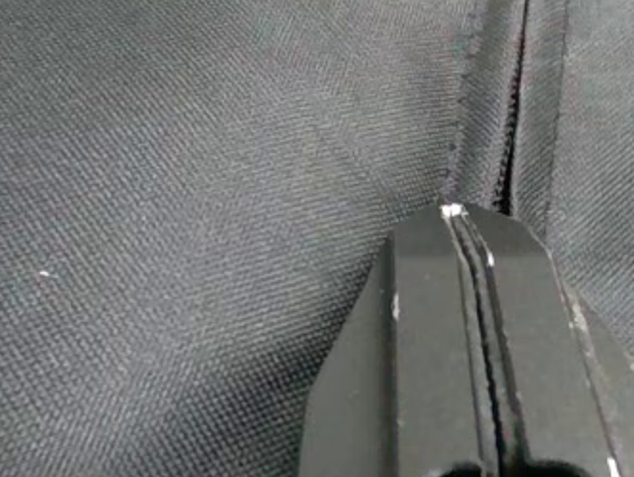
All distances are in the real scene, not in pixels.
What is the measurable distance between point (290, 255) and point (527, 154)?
3.7 centimetres

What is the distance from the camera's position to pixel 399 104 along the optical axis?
0.11m

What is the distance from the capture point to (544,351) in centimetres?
6.7

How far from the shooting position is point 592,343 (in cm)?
6.9

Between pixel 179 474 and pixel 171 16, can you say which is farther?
pixel 171 16

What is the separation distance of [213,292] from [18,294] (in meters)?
0.02

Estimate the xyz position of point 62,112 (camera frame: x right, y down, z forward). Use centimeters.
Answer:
(-3.4, -1.7, 10.3)

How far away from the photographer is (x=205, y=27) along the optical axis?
113 mm

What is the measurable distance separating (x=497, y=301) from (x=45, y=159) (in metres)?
0.06

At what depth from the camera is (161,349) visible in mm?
87

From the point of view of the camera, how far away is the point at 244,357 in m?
0.09

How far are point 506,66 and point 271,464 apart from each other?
0.219ft

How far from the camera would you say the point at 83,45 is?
0.11m

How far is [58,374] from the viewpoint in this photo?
85mm

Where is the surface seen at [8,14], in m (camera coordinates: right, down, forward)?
(-0.047, -0.034, 0.115)

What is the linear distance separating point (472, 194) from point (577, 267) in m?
0.02

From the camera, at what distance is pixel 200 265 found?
92 mm

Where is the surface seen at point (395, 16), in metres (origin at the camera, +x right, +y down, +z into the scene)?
(0.013, -0.036, 0.120)

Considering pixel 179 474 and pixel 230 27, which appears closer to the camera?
pixel 179 474
